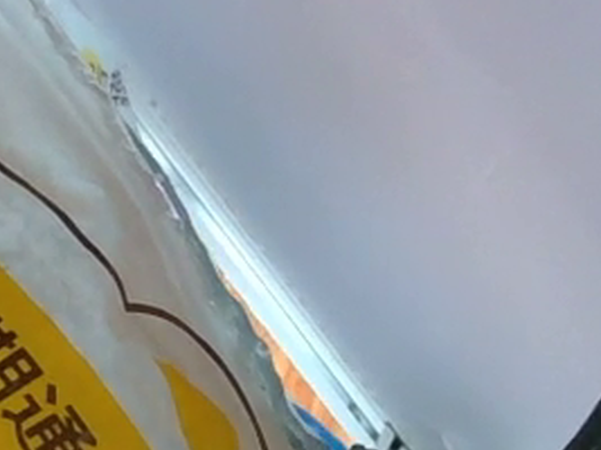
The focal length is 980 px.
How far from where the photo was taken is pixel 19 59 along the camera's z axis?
0.487 feet

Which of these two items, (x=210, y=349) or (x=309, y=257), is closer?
(x=210, y=349)

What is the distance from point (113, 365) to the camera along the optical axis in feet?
0.53

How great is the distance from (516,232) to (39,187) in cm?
43.2

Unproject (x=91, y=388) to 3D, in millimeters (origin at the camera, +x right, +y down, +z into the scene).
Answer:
(-37, 28, 165)

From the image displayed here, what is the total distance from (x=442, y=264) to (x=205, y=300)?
1.464ft

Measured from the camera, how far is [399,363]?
64.4cm

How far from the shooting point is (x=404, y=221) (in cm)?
58.4

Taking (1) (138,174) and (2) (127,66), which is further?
(2) (127,66)

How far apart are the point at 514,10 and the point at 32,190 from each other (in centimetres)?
37.9

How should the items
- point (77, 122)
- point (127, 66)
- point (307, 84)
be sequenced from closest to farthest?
point (77, 122)
point (307, 84)
point (127, 66)

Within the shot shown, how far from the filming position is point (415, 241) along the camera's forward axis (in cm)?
58.8

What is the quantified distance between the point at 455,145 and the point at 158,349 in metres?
0.40

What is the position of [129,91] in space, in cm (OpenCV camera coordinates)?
(-10.5, -8.0, 59.5)

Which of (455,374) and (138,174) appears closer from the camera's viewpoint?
(138,174)

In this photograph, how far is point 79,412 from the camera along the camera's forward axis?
0.17 meters

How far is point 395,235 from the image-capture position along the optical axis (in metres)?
0.59

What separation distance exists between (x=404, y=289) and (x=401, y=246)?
0.03 m

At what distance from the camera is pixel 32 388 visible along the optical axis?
16.9cm

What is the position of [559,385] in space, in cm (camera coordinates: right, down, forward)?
(15.3, 9.8, 60.0)

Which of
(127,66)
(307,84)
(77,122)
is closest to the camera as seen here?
(77,122)

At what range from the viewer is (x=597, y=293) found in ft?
1.82

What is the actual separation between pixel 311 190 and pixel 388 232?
0.05m
